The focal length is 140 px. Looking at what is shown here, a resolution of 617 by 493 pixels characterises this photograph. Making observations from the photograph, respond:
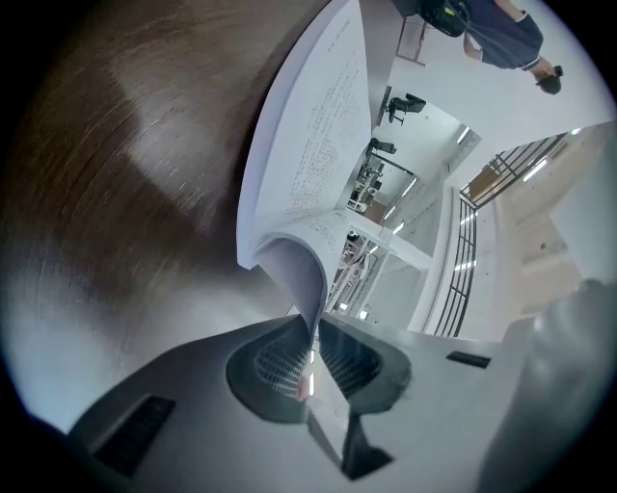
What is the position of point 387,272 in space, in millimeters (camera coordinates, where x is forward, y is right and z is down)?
(4364, 2473, 925)

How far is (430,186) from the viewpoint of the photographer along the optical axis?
3764mm

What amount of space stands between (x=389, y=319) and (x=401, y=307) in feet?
1.253

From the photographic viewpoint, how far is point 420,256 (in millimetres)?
2170

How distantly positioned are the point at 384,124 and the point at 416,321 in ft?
15.640

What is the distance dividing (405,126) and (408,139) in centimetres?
39.2

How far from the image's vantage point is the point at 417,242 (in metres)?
3.214

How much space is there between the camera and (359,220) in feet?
7.804

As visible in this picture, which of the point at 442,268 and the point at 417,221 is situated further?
the point at 417,221

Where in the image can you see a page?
(294, 274)

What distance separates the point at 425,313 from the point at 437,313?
199 mm

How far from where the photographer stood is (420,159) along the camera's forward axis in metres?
3.449

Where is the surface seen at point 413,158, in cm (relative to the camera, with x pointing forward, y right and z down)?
(358.5, 317.0, -265.0)

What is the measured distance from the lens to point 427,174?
3.742m

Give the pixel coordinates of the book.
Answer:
(312,144)

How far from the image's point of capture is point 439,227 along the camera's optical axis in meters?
2.359

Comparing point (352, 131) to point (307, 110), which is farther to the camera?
point (352, 131)

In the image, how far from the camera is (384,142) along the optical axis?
336.4cm

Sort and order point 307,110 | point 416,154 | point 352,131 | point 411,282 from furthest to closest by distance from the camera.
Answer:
point 416,154 → point 411,282 → point 352,131 → point 307,110
